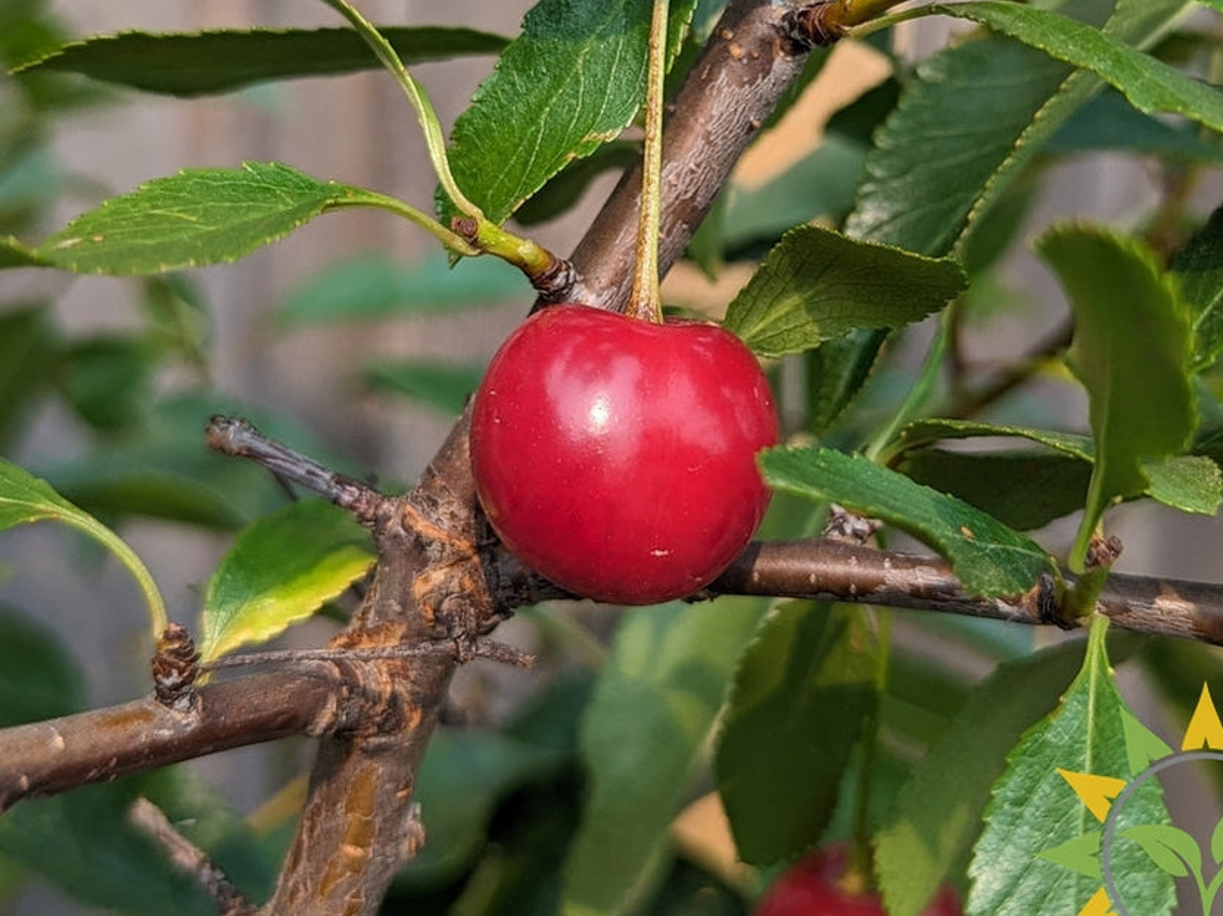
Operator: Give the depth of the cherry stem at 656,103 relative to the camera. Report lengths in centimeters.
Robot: 17.6 cm.
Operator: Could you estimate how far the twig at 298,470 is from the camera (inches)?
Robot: 7.1 in.
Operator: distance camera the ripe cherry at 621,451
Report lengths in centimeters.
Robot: 16.4 cm.
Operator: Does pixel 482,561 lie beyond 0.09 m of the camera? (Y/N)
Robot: Y.
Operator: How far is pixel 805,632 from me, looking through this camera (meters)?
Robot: 0.222 m.
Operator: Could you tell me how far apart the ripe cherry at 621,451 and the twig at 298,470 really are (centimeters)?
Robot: 2.8 cm.
